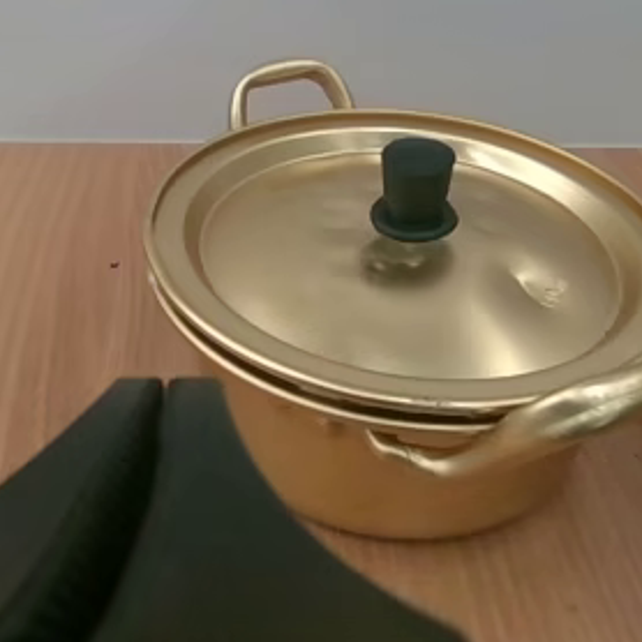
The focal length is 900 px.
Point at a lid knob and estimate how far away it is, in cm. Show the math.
Location: (416, 213)
Endpoints: (415, 137), (415, 241)
Apparent span = 241 - 137 = 104 px
Physical span: about 3.2 cm
Depth = focal length * physical span / apparent span = 900 * 3.2 / 104 = 27.7 cm
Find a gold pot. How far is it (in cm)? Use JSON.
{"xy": [426, 301], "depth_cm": 25.7}
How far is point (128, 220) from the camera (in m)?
0.430
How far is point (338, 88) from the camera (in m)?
0.371
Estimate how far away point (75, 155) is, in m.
0.484
